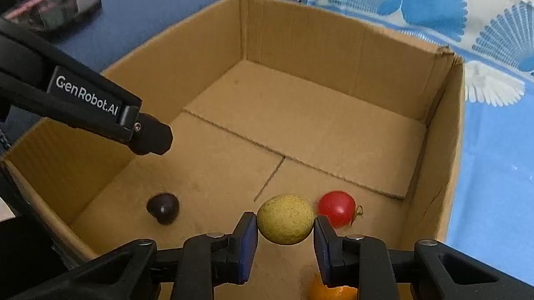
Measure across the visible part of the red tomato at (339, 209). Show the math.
Real size: about 3.3 cm
Endpoints: (323, 195), (353, 221)
Size in the image = sqrt((353 - 323)^2 + (221 - 195)^2) = 40 px
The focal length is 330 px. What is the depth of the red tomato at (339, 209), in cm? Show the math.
Depth = focal length * real size / size in the image = 330 * 3.3 / 40 = 27.2 cm
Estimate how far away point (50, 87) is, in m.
0.08
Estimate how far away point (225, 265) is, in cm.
9.3
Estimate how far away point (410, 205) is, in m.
0.28
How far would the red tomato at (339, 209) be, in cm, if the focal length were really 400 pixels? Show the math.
Depth = focal length * real size / size in the image = 400 * 3.3 / 40 = 33.0 cm
